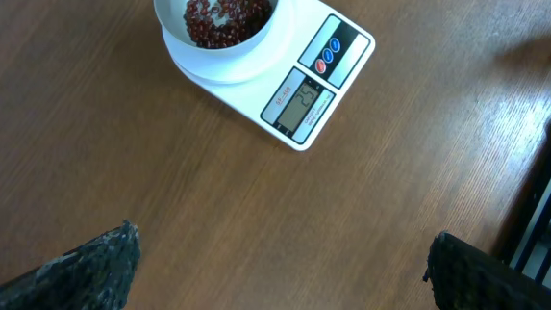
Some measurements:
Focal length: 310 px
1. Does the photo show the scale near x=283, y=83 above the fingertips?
yes
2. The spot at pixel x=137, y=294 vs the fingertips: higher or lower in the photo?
lower
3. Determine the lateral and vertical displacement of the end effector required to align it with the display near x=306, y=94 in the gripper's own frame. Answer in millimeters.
18 millimeters right, 35 millimeters down
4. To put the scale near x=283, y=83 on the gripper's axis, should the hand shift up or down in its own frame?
down
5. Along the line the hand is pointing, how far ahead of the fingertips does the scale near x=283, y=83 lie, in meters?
0.256 meters
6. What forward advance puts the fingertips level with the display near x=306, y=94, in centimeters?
25.2 centimeters
